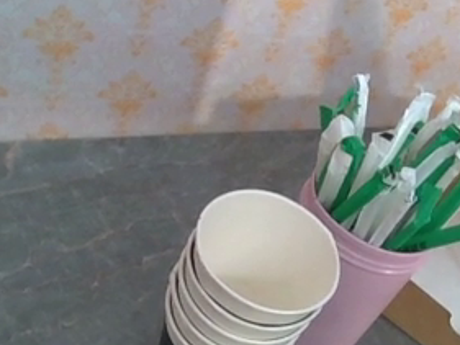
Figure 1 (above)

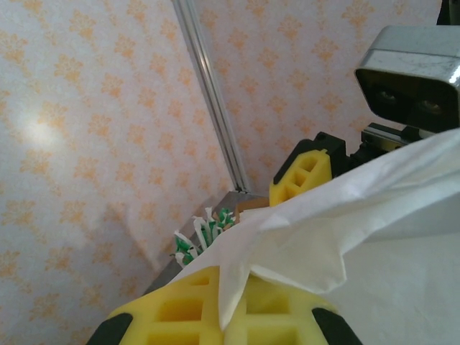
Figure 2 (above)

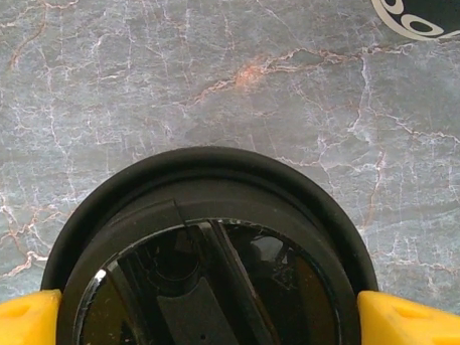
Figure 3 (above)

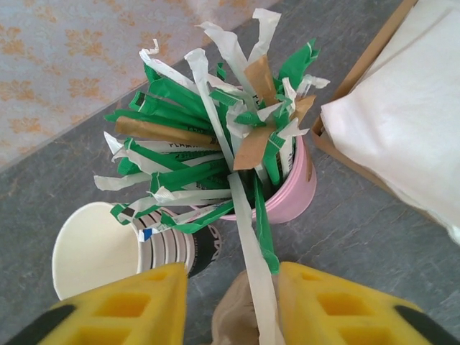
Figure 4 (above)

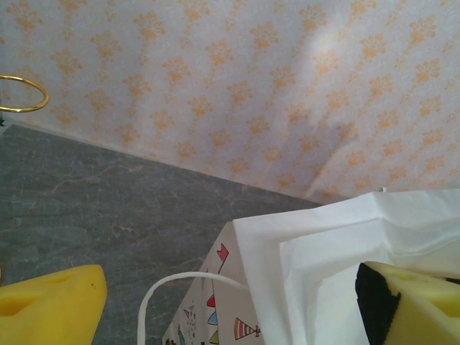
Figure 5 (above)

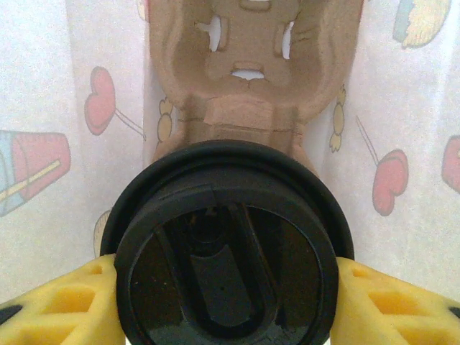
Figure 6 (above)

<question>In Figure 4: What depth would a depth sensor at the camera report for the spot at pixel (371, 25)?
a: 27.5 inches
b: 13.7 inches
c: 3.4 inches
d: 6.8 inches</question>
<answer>b</answer>
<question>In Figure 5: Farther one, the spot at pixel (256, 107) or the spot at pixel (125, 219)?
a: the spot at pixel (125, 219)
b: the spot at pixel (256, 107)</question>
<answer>b</answer>
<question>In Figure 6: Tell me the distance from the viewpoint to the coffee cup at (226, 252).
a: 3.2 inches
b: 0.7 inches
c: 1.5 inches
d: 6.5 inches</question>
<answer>a</answer>
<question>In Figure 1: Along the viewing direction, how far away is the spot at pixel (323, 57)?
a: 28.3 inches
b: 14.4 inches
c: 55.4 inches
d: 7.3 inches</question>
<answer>a</answer>
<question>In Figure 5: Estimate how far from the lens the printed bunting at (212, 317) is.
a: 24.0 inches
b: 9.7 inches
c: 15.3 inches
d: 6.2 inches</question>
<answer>b</answer>
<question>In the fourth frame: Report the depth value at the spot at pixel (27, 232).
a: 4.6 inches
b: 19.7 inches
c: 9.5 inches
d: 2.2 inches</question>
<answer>b</answer>
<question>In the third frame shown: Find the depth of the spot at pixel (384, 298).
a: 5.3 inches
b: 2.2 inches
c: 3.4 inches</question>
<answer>c</answer>
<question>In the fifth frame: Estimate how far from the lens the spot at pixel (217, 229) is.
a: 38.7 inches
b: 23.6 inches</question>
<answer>b</answer>
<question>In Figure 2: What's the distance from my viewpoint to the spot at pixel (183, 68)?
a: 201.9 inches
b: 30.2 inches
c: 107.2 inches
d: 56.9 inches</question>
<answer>b</answer>
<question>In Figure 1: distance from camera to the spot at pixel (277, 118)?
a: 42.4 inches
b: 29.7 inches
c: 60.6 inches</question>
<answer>b</answer>
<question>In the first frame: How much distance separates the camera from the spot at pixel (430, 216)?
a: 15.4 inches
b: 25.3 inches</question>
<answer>a</answer>
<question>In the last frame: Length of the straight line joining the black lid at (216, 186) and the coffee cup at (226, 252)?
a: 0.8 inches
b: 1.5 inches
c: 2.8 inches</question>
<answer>a</answer>
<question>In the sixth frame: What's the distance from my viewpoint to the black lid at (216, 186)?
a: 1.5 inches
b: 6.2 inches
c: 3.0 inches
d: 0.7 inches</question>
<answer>c</answer>
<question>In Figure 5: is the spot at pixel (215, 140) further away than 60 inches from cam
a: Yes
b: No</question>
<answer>b</answer>
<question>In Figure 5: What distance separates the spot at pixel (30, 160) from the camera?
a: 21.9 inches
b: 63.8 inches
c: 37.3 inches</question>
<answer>a</answer>
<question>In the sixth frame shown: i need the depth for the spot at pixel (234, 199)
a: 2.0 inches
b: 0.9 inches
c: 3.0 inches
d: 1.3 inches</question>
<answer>c</answer>
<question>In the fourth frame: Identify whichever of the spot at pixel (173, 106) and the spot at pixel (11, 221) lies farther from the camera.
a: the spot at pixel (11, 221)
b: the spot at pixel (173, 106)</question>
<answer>a</answer>
